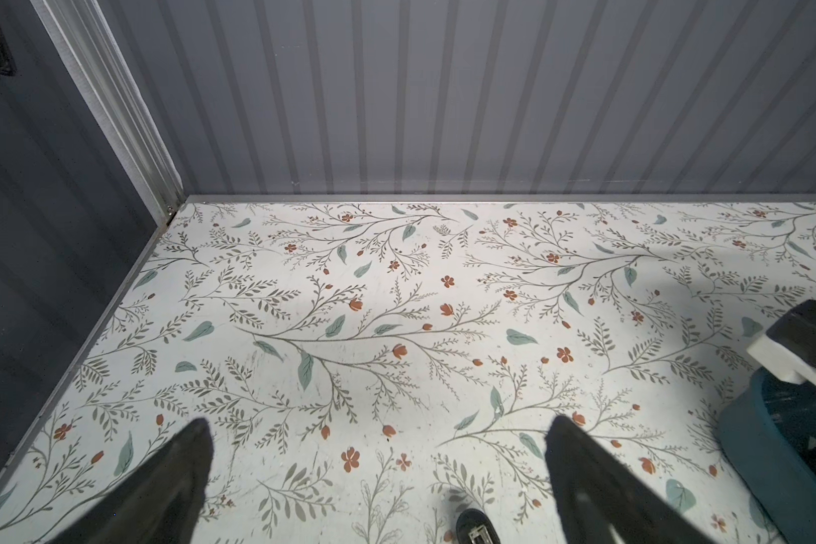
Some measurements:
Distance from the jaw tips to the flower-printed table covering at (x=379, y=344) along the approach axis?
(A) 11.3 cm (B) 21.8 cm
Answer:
(B) 21.8 cm
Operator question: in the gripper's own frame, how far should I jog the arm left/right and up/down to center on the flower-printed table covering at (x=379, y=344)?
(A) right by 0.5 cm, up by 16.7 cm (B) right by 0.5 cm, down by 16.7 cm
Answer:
(B) right by 0.5 cm, down by 16.7 cm
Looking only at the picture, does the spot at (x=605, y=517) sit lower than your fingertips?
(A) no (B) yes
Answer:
(B) yes
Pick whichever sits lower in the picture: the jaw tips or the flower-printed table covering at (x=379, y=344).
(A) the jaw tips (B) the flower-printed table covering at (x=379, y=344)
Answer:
(A) the jaw tips
